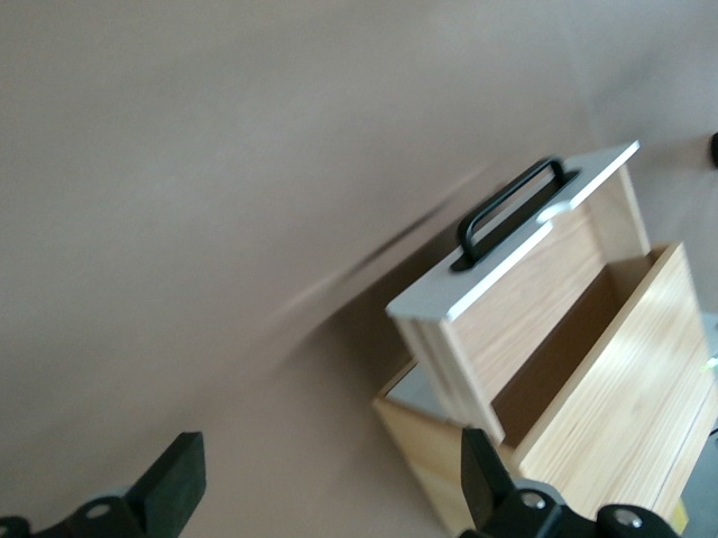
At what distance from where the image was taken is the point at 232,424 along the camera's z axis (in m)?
0.42

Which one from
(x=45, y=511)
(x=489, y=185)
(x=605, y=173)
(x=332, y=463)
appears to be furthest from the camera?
(x=489, y=185)

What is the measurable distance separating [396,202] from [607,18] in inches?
23.95

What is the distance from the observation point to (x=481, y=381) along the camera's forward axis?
0.43m

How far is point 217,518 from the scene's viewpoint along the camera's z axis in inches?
16.32

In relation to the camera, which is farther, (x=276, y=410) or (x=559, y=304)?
(x=559, y=304)

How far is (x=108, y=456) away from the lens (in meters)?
0.36

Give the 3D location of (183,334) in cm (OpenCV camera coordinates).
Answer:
(-16.3, 5.5, 39.4)

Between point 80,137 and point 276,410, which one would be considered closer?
point 80,137

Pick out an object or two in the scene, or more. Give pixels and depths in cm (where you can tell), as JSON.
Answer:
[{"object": "drawer", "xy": [526, 291], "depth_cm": 47.4}, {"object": "handle", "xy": [509, 207]}]

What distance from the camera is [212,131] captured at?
40.4 cm

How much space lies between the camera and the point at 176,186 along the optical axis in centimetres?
38.7

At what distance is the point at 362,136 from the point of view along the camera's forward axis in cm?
49.6

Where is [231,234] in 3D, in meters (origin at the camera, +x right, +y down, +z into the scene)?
(-0.125, -0.037, 0.416)

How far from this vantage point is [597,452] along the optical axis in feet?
1.30

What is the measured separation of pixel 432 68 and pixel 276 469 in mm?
506

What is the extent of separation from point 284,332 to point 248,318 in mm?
42

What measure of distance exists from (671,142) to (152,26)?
3.388 ft
